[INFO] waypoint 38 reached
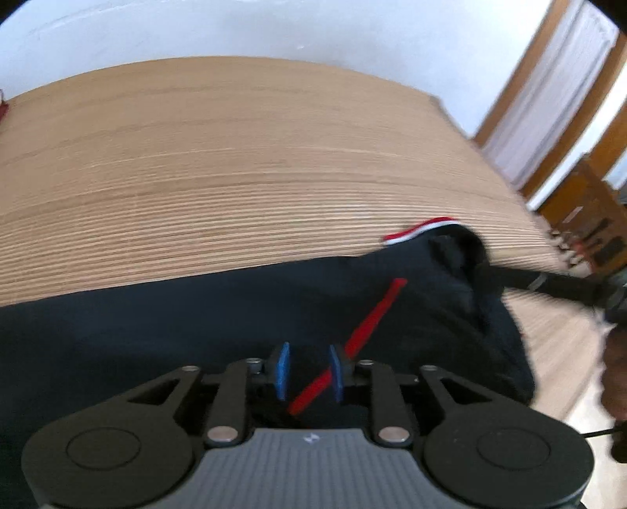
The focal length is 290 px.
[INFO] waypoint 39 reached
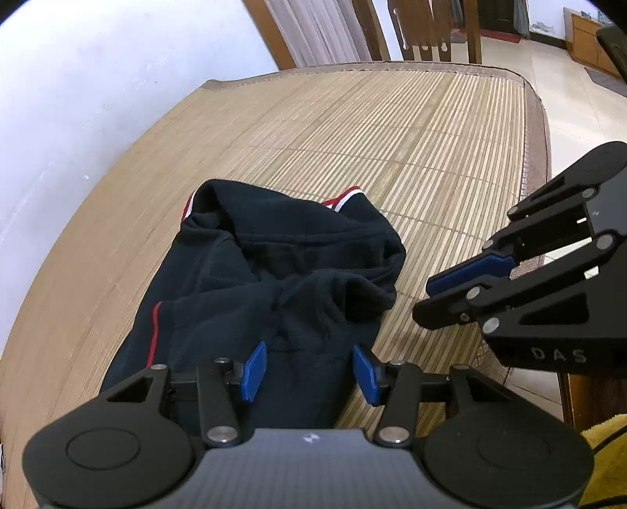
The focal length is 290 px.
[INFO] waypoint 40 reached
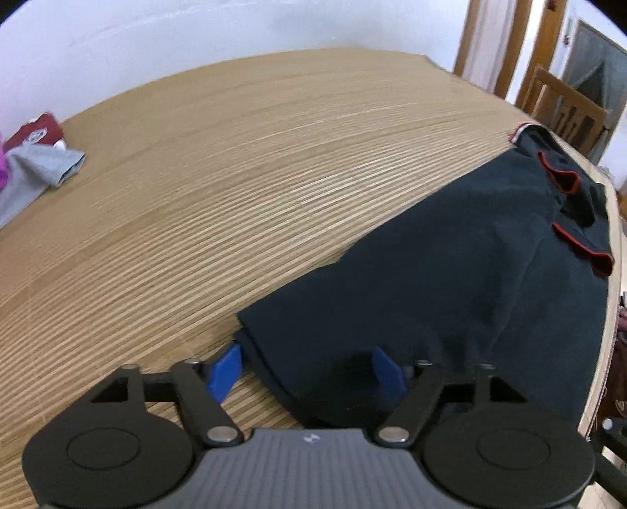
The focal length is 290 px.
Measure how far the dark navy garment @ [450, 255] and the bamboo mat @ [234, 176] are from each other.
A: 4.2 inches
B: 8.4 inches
B
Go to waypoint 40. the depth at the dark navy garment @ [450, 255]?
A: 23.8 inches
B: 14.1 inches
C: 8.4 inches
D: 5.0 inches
C
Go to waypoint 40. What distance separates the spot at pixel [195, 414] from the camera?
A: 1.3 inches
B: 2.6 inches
B
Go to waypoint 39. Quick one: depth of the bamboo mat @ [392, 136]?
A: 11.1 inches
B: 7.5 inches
A
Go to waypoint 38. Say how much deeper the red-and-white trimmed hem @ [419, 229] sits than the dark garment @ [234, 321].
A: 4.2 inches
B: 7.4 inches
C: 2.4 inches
A
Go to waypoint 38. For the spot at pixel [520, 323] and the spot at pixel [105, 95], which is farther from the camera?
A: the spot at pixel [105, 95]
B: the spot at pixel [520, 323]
A
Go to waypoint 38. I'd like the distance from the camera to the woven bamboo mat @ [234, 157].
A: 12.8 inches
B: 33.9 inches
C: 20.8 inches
A
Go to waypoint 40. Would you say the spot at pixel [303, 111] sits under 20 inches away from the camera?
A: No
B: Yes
B
